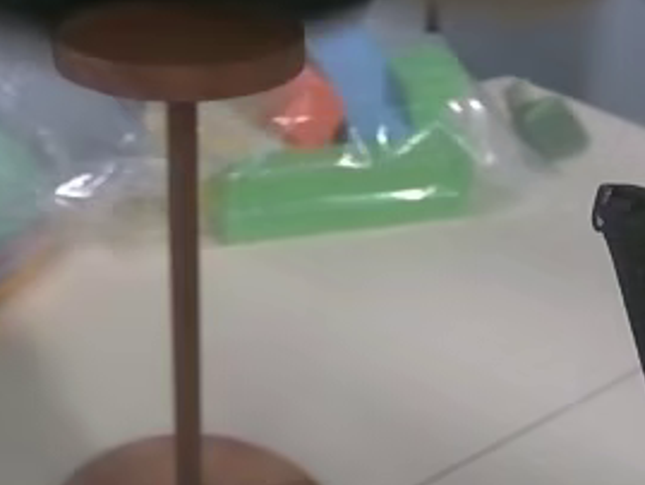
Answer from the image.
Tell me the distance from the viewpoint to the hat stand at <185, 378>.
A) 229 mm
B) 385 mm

B)

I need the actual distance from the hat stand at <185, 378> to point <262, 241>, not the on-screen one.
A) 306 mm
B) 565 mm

A)

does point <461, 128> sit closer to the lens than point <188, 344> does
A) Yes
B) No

B)

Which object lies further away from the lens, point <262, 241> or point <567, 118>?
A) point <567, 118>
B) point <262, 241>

A)

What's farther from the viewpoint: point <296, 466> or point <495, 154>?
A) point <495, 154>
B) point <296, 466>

A)

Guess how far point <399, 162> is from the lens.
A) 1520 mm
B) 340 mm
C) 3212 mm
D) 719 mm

D)

